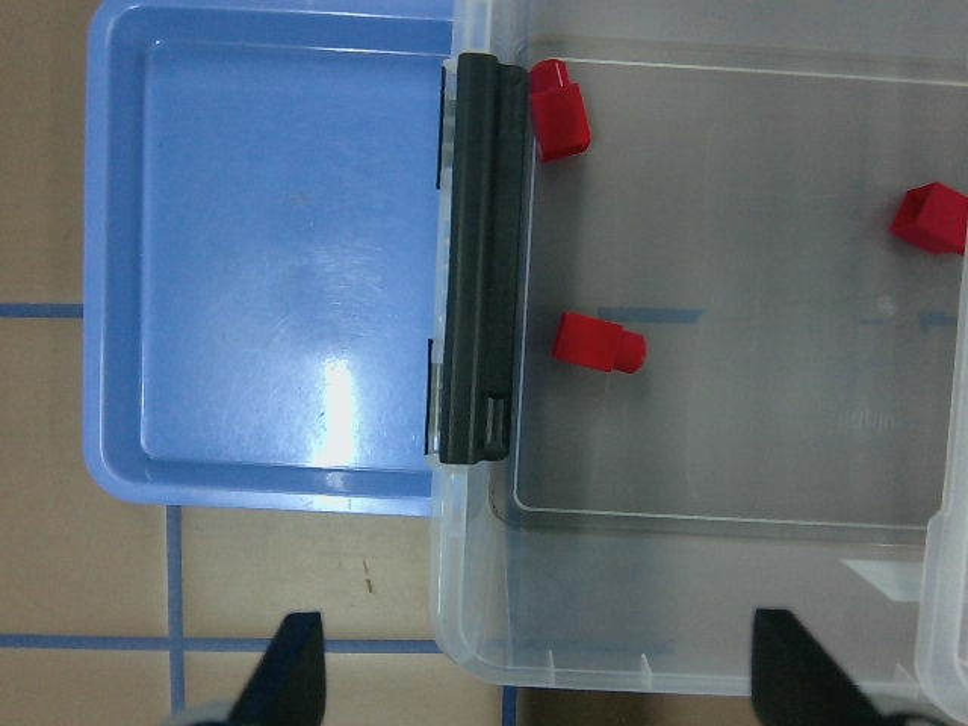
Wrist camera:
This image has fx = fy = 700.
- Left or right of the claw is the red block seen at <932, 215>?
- right
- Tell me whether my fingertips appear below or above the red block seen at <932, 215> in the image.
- below
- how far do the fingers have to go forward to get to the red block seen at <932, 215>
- 30.4 cm
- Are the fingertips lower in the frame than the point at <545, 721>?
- no
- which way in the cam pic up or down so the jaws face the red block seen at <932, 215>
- up
